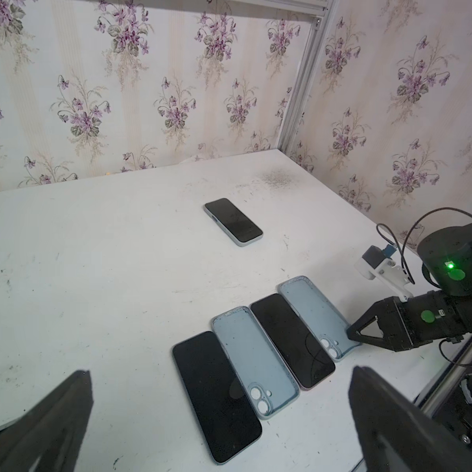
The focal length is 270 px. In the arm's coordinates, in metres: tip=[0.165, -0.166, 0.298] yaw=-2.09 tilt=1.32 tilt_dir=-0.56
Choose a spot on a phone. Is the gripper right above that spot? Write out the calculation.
Phone: at (231, 426)
Going straight down, the gripper lands: below the image
Offset right in the image: about 0.058 m
Offset up in the image: about 0.065 m
Image right, in the arm's axes = (cos(yaw), sin(yaw)) = (cos(-2.09), sin(-2.09)) = (-0.496, -0.868)
Image up, in the arm's axes = (-sin(yaw), cos(yaw)) = (0.868, -0.496)
Move = offset right * image right + offset up * image up = 0.058 * (-0.496, -0.868) + 0.065 * (0.868, -0.496) = (0.028, -0.083) m
Target = tip + move = (0.165, -0.166) + (0.028, -0.083) = (0.193, -0.249) m
Distance to move = sqrt(0.028^2 + (-0.083)^2) = 0.088 m
Lined up (within 0.02 m)? 0.088 >= 0.02, so no
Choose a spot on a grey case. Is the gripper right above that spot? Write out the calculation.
Grey case: at (263, 372)
Going straight down, the gripper lands: below the image
Offset right in the image: about 0.109 m
Offset up in the image: about 0.131 m
Image right, in the arm's axes = (cos(yaw), sin(yaw)) = (cos(-2.09), sin(-2.09)) = (-0.496, -0.868)
Image up, in the arm's axes = (-sin(yaw), cos(yaw)) = (0.868, -0.496)
Move = offset right * image right + offset up * image up = 0.109 * (-0.496, -0.868) + 0.131 * (0.868, -0.496) = (0.060, -0.160) m
Target = tip + move = (0.165, -0.166) + (0.060, -0.160) = (0.225, -0.326) m
Distance to move = sqrt(0.060^2 + (-0.160)^2) = 0.171 m
Lined up (within 0.02 m)? 0.171 >= 0.02, so no
